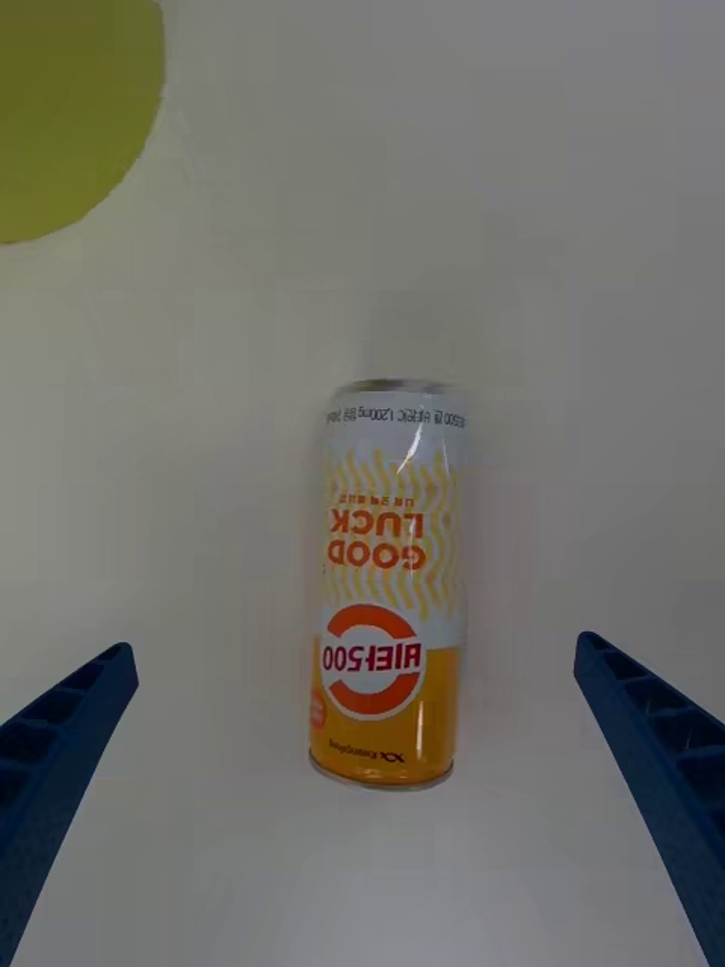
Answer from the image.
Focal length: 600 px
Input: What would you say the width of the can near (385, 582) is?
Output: 4.9 cm.
